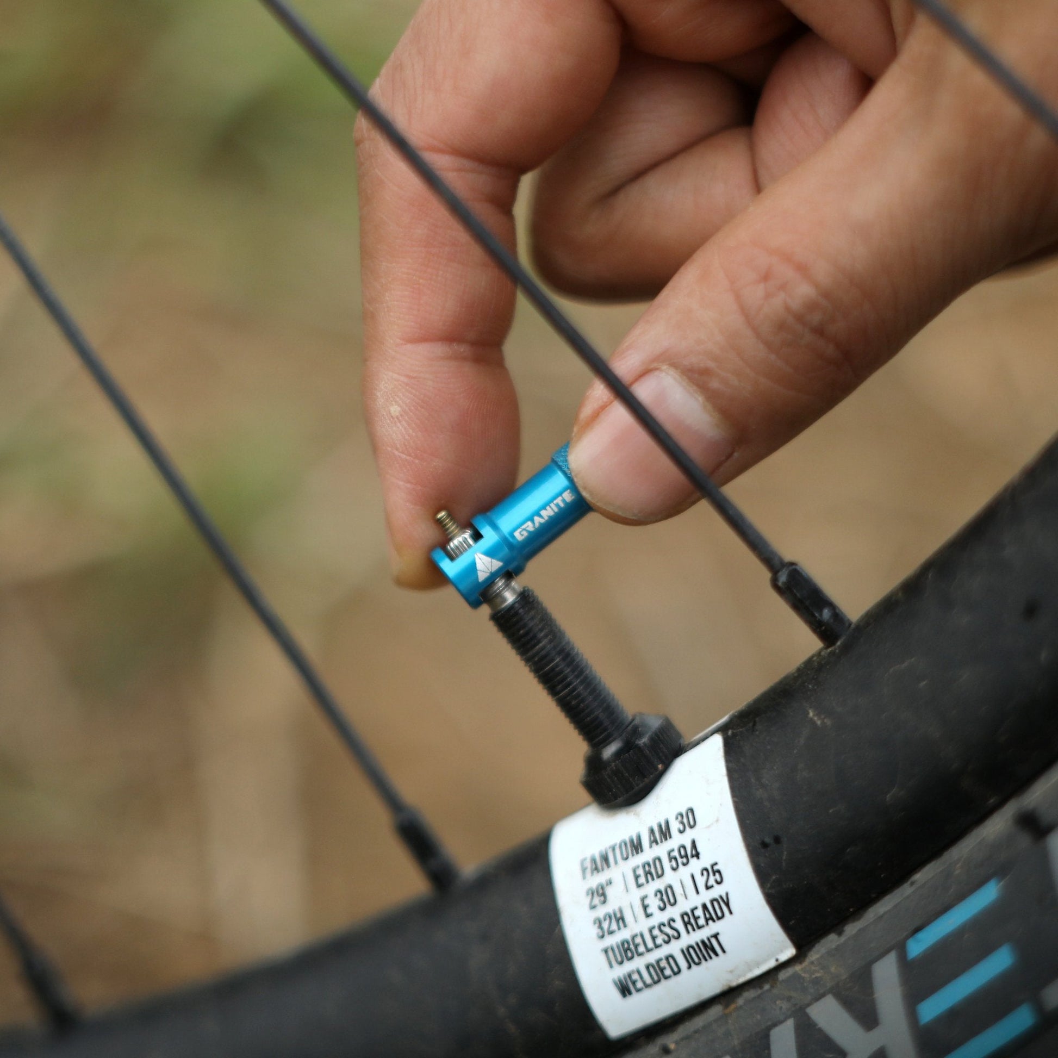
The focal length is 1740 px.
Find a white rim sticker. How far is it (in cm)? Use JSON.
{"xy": [663, 897], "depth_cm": 21.1}
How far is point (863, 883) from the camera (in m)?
0.199
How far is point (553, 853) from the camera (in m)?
0.226
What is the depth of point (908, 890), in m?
0.198
